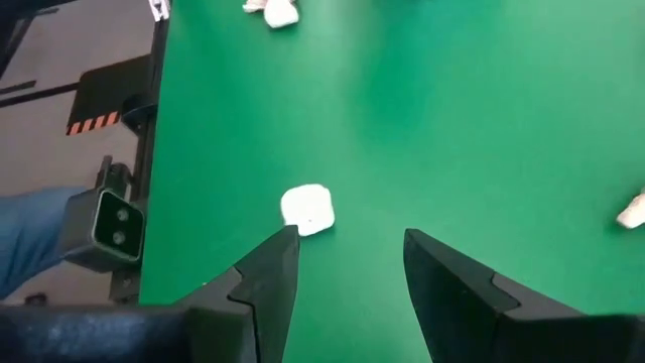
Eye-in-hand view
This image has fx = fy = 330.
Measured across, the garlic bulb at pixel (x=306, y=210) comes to 3.3 cm.
